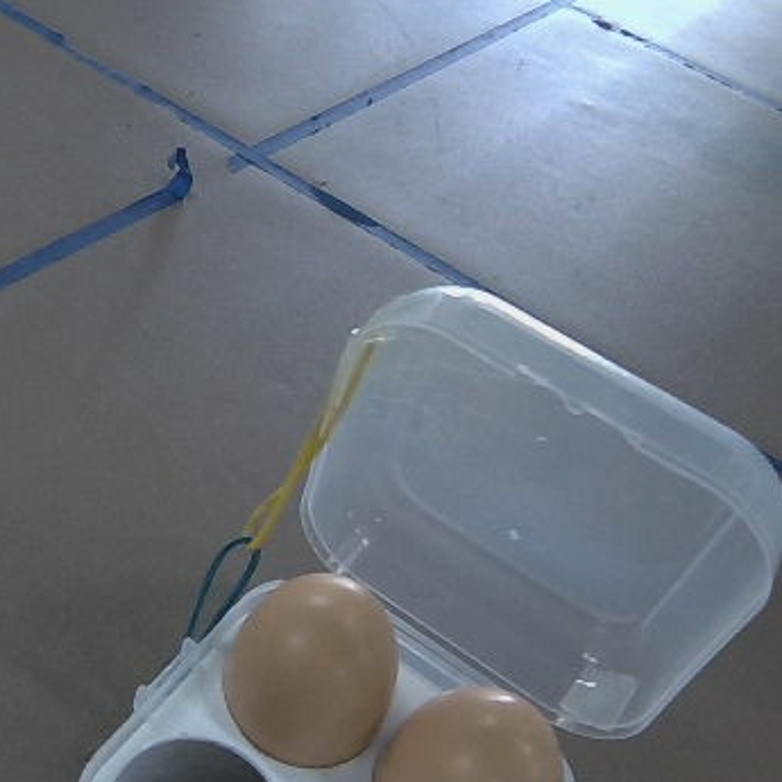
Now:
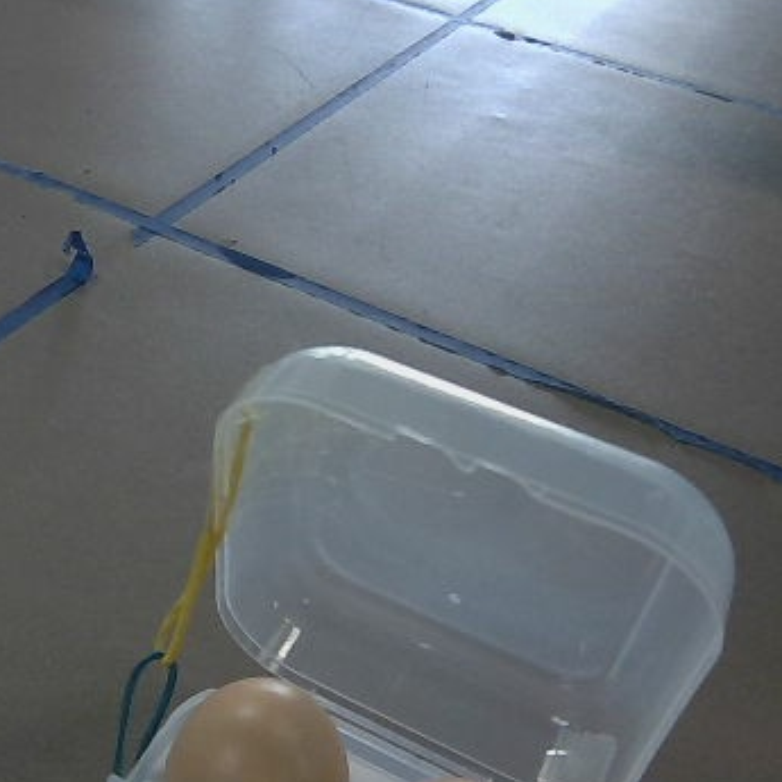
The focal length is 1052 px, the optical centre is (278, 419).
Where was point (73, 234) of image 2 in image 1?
[178, 151]
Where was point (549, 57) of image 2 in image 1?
[642, 53]
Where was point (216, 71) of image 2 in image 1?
[321, 14]
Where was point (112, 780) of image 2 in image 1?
[187, 643]
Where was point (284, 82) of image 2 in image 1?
[385, 36]
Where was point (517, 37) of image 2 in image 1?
[614, 28]
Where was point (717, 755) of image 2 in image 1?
[713, 720]
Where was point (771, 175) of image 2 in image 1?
out of view
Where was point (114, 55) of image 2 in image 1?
out of view
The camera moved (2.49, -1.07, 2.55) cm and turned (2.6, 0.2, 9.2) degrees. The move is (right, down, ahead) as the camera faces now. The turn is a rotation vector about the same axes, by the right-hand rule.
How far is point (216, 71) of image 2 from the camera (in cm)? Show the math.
In image 1: (321, 14)
Lens distortion: small
Corrected for the turn = (321, 14) rotated by (-2.6, -0.2, -9.2) degrees = (256, 66)
Disparity in x = 256 - 216 = 40 px
Pixels from centre = 256 - 278 = -22 px
Depth = (focal length * move right - pixels from centre * move ahead) / disparity = (1052 * 2.49 - (-22) * 2.55) / 40 = (2619.48 - (-56.1)) / 40 = 2675.58 / 40 = 66.9 cm
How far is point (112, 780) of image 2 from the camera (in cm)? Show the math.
In image 1: (187, 643)
Lens distortion: small
Corrected for the turn = (187, 643) rotated by (-2.6, -0.2, -9.2) degrees = (224, 705)
Disparity in x = 224 - 112 = 112 px
Pixels from centre = 224 - 278 = -54 px
Depth = (focal length * move right - pixels from centre * move ahead) / disparity = (1052 * 2.49 - (-54) * 2.55) / 112 = (2619.48 - (-137.7)) / 112 = 2757.18 / 112 = 24.6 cm
